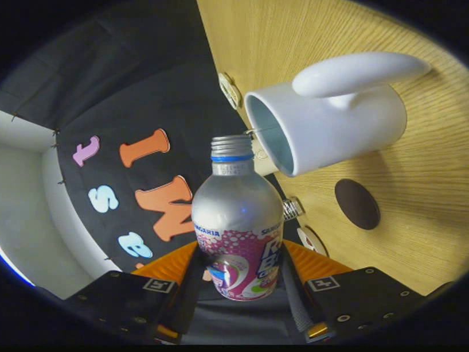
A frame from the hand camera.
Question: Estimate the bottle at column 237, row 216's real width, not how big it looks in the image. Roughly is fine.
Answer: 5 cm

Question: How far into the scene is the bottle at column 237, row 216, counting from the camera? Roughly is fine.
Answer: 10 cm

